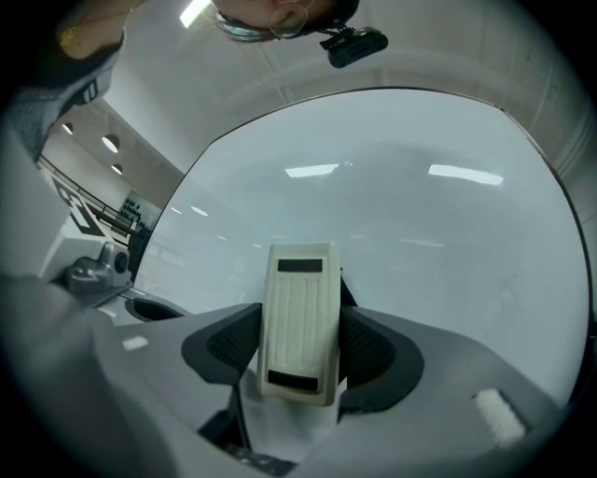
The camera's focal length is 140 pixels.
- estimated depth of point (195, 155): 2.035 m.
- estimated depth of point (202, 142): 2.015 m.
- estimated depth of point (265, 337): 0.081 m.
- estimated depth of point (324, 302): 0.084 m.
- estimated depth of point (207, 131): 1.942 m.
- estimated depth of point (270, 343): 0.079 m.
